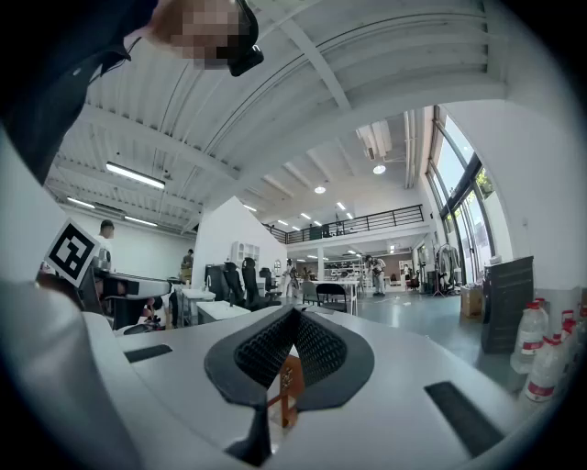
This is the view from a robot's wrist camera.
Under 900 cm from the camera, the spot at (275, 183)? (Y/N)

Y

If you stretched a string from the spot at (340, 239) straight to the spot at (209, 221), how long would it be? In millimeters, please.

5388

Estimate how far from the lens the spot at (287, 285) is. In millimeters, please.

5052

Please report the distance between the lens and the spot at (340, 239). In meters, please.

6.350

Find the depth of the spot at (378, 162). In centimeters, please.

495.3

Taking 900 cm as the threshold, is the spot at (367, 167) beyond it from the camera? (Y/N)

N

